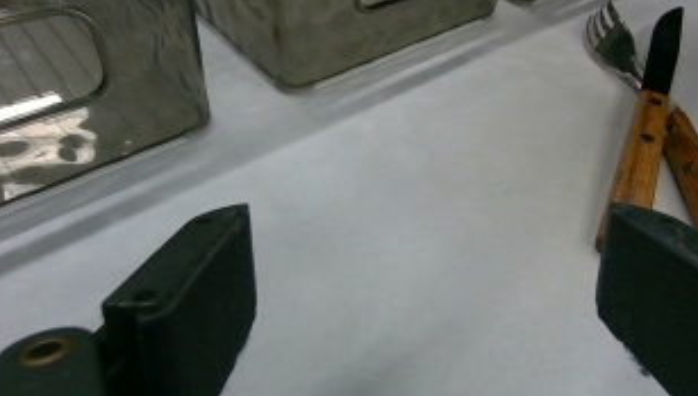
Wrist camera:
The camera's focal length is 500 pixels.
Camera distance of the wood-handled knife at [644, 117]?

20.8 centimetres

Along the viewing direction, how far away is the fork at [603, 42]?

25.9 centimetres

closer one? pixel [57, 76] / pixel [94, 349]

pixel [94, 349]

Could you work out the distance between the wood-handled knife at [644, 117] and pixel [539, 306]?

11.0 centimetres

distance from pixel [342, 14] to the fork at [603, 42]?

15.2 centimetres

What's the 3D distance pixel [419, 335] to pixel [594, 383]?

5.4 centimetres

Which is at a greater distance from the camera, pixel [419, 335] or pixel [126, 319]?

pixel [419, 335]

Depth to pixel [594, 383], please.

14.2 centimetres

